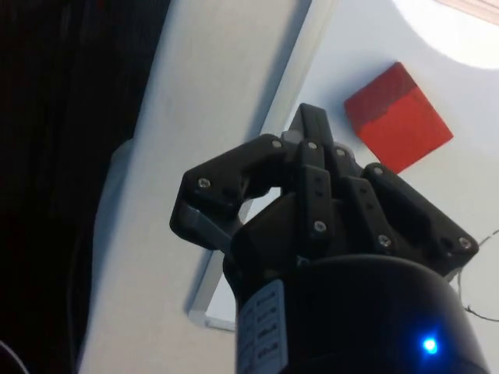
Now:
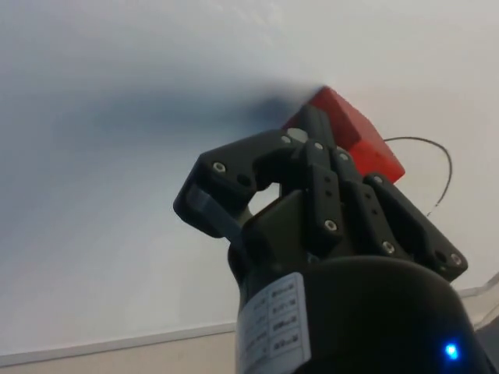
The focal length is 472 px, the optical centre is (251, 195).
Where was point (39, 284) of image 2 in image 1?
hidden
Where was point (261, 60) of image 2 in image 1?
out of view
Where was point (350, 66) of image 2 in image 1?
out of view
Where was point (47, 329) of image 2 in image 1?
hidden
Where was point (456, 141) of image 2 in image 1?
out of view
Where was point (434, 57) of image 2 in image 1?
out of view
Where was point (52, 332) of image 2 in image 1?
hidden
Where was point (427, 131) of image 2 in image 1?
out of view
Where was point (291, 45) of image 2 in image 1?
out of view
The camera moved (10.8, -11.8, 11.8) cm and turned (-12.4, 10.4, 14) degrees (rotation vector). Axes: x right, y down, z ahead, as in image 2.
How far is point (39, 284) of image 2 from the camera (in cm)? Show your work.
In image 1: hidden, so can't triangulate
Depth by eye ≈ 35.0 cm
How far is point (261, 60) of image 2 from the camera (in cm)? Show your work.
In image 1: out of view, so can't triangulate
Depth by eye ≈ 25.8 cm
